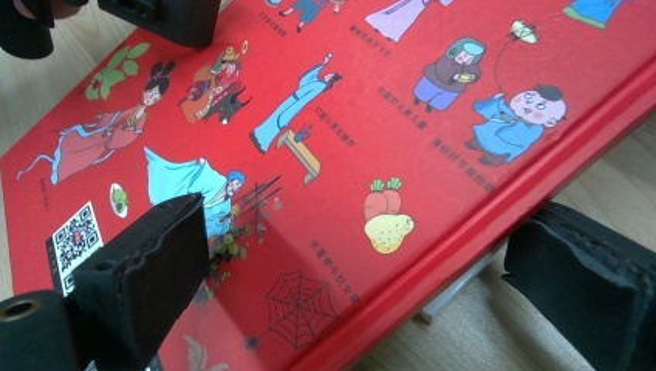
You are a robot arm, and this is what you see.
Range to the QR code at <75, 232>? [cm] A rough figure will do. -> Roughly 12 centimeters.
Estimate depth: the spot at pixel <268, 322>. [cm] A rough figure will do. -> Roughly 8 centimeters.
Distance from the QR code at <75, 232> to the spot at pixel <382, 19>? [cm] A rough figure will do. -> Roughly 13 centimeters.
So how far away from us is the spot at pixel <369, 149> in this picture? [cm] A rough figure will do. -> Roughly 9 centimeters.
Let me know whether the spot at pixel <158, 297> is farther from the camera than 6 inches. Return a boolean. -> False
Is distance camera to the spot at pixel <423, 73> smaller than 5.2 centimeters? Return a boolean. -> False
